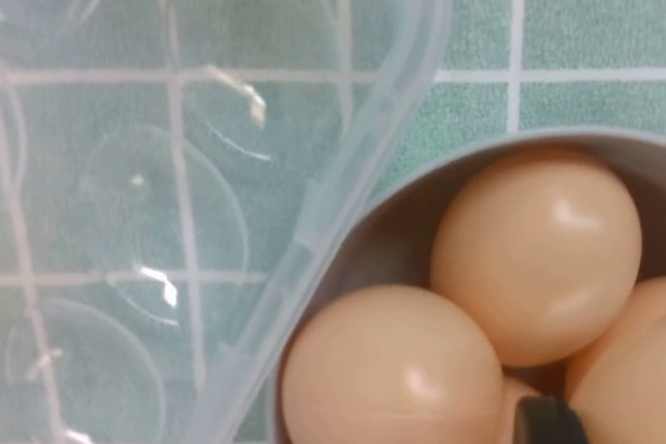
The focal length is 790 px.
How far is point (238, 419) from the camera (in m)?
0.21
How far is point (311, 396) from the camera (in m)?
0.14
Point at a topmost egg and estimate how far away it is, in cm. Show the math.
Location: (538, 243)
Edges: (472, 317), (618, 179)
Size in pixels = √((618 − 472)² + (317 − 179)²) = 201 px
True size ≈ 3.8 cm
Distance = focal length × true size / size in pixels = 790 × 3.8 / 201 = 14.9 cm
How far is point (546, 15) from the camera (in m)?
0.18
